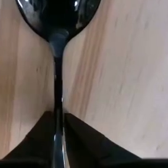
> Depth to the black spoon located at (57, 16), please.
The z-distance from the camera to the black spoon located at (57, 16) is 8.2 centimeters.
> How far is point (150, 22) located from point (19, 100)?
distance from point (150, 22) to point (19, 100) is roughly 7.3 centimeters
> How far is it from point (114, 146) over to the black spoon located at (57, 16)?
The estimated distance from the black spoon located at (57, 16) to point (114, 146) is 5.7 centimeters.
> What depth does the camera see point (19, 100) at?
Point (19, 100) is at a depth of 9.5 centimeters.
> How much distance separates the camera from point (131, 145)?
The depth of point (131, 145) is 11.5 centimeters.
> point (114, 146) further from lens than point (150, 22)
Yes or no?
no
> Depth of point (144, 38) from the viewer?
Along the camera's viewing axis, point (144, 38) is 9.8 centimeters out.
